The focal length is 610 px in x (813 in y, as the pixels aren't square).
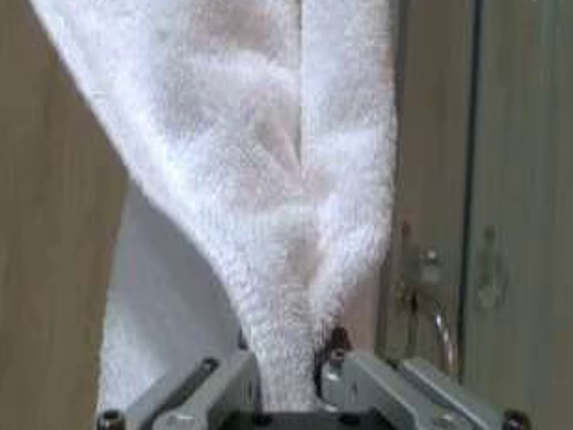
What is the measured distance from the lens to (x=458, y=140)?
0.922m

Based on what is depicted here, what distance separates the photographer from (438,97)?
0.953 meters

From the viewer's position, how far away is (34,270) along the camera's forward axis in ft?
3.538

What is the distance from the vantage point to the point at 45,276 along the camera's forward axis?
1092 mm

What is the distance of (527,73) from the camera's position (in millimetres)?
846

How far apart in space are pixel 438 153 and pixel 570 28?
0.232 meters

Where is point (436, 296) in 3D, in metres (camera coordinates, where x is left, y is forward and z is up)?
(-0.219, 0.915, -0.088)

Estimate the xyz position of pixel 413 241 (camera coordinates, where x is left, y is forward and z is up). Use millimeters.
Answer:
(-197, 959, -28)

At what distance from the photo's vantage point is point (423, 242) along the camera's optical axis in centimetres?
94.0

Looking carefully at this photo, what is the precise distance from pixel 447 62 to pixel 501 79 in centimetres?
9.7

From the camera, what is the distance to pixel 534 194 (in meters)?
0.825

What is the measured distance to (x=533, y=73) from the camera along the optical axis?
0.839 m

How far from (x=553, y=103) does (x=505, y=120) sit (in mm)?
71
